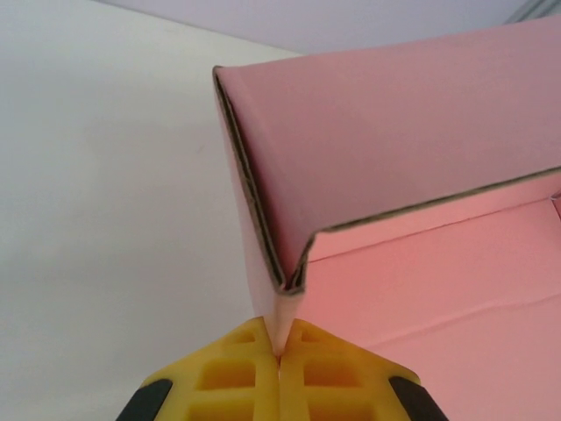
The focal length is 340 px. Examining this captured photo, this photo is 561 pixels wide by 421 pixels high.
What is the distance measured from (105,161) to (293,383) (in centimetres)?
33.2

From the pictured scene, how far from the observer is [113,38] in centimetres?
41.6

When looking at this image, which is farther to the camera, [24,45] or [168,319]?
[24,45]

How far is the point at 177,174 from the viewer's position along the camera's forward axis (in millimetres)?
364

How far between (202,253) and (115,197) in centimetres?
9.7

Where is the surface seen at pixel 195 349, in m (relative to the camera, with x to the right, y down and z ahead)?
(-0.069, 0.118, 0.291)

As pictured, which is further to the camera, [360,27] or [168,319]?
[360,27]

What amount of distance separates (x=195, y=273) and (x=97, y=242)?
88 millimetres

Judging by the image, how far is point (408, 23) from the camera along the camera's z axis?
1.900ft

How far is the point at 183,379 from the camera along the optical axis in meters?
0.063

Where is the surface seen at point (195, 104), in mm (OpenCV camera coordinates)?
(-101, -130, 423)

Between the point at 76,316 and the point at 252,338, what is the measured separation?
0.242 m

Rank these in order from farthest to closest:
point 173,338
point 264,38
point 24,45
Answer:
point 264,38 > point 24,45 > point 173,338

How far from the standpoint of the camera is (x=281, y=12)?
507 millimetres

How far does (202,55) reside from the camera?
474 mm

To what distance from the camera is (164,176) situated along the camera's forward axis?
357mm

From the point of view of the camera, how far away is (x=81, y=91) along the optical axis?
0.361m
